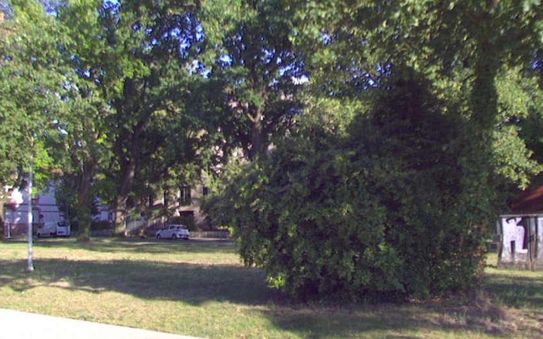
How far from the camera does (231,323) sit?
27.9 ft

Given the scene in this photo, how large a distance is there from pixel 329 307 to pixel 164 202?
66.2 metres

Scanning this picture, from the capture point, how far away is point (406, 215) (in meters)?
8.65

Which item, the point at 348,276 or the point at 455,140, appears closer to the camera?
the point at 348,276

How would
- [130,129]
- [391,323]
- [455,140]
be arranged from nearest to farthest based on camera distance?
[391,323], [455,140], [130,129]

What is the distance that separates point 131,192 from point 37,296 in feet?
126

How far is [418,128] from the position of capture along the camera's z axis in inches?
400

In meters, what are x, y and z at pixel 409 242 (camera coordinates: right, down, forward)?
(1.87, 0.96, 8.79)

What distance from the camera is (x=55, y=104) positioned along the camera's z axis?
664 inches

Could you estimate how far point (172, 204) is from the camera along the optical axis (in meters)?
73.4

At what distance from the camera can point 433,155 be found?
32.4 feet

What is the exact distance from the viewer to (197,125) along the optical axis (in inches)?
1166

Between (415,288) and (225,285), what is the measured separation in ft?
16.4

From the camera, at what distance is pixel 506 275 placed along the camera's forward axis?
44.6 ft

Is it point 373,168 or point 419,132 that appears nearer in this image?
point 373,168

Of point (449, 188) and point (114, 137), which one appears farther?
point (114, 137)

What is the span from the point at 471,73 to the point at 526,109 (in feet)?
33.9

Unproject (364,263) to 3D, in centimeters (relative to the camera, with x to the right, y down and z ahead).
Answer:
(127, 124, 883)

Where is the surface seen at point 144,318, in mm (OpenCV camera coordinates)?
(-1873, 2133, 9425)

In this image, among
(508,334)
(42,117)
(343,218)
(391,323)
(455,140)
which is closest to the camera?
(508,334)

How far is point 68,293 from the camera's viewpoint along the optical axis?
39.8 feet

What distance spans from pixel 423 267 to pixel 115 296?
5456 mm

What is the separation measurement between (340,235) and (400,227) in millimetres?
815
